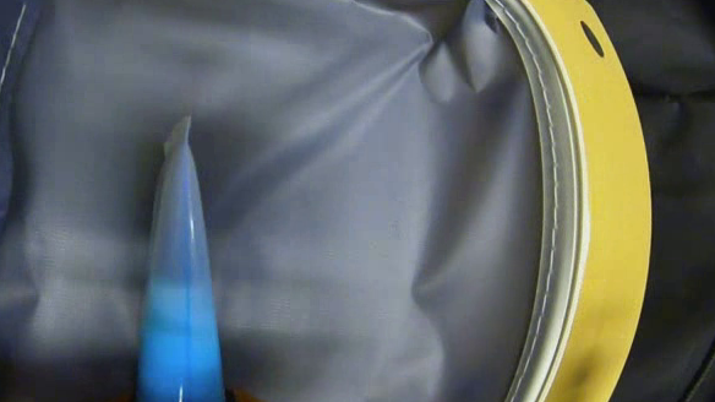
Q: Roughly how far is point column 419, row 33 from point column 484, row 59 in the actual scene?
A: 0.034 m.
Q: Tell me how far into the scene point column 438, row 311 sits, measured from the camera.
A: 0.169 m.
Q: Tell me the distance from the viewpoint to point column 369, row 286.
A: 0.155 m.
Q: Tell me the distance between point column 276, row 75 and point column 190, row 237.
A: 0.081 m.
